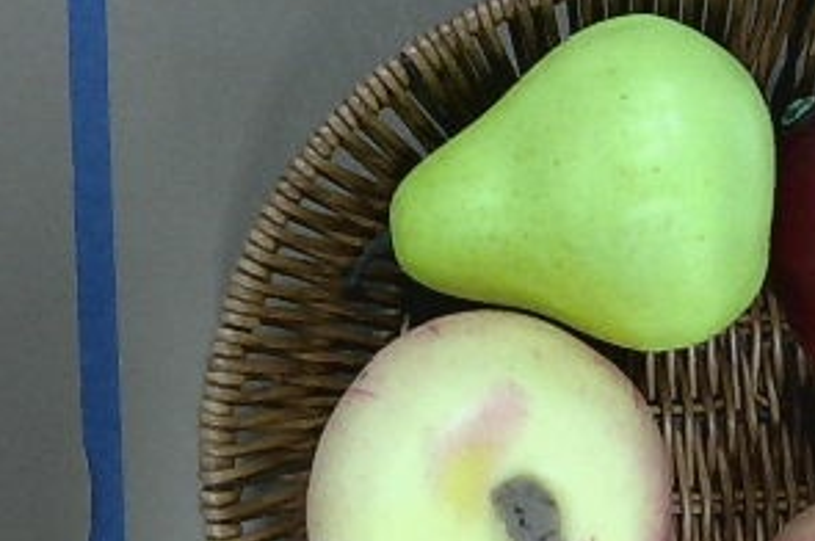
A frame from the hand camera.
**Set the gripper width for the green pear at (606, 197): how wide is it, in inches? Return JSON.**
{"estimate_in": 2.8}

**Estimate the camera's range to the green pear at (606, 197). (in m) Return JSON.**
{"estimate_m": 0.269}

